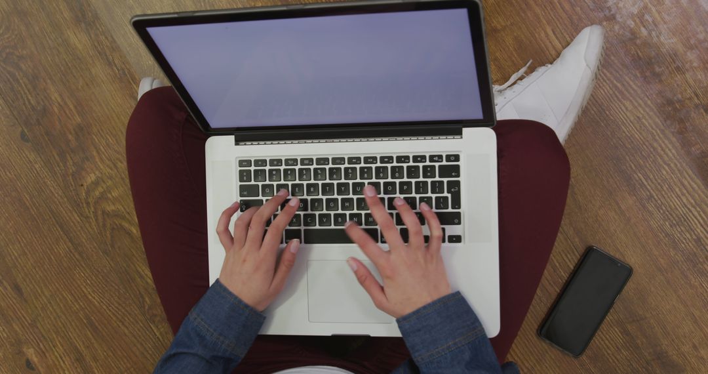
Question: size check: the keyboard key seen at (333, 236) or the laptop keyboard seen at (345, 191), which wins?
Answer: laptop keyboard

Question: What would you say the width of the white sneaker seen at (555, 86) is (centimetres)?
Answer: 11.2

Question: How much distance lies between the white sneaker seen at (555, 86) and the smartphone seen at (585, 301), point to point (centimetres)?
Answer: 34.8

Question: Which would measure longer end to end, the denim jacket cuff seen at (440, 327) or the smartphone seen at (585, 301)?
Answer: smartphone

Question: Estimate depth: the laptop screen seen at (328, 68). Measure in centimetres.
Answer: 52.5

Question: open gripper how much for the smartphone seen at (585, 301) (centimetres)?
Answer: 8.1

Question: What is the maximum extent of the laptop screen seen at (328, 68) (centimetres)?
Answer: 31.0

